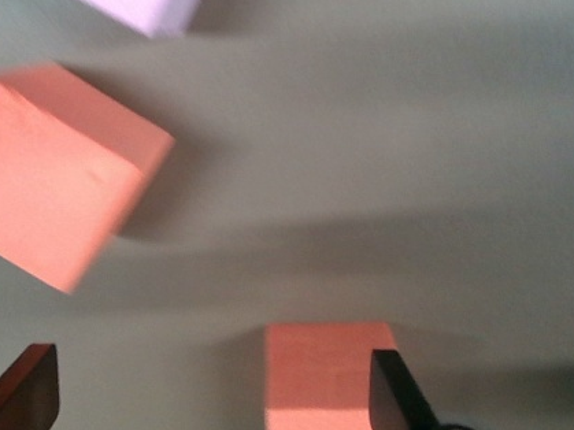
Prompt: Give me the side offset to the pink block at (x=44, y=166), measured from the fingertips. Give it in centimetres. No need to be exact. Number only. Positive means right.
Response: -6

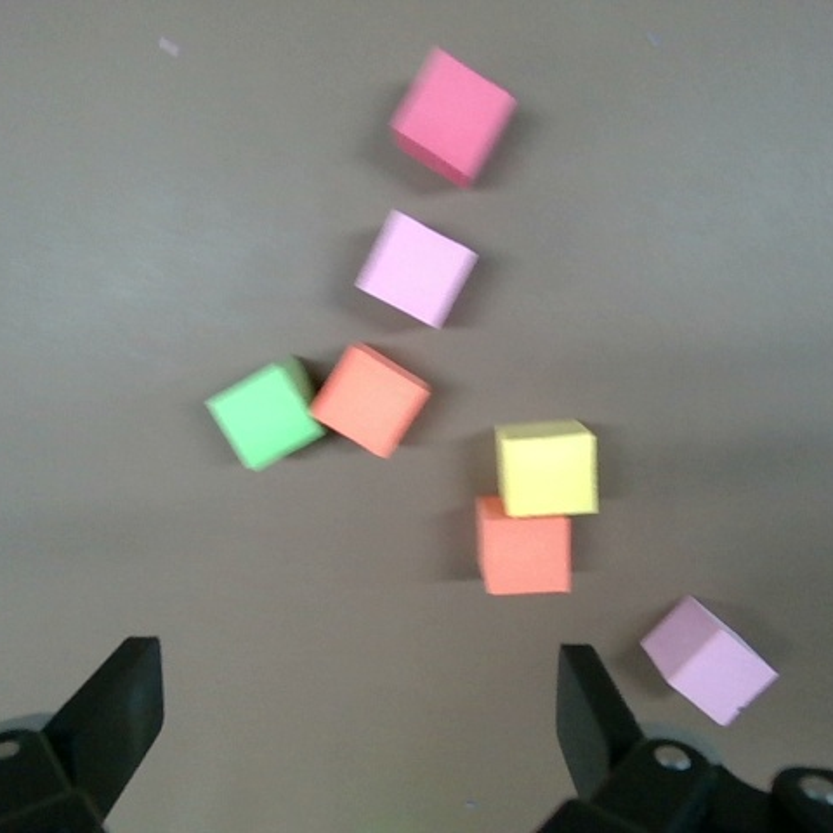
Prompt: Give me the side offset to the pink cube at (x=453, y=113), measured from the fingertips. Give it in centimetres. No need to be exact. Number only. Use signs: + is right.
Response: 4

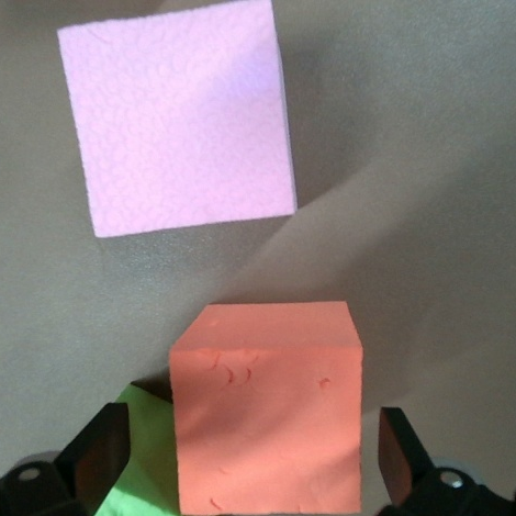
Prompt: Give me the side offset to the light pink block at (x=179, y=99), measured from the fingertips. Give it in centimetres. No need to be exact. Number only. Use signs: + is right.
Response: -2

